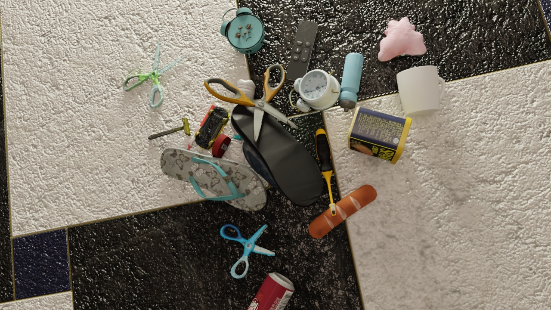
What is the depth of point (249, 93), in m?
0.877
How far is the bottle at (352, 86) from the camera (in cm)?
87.1
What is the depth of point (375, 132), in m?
0.761
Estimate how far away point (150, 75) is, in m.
0.956
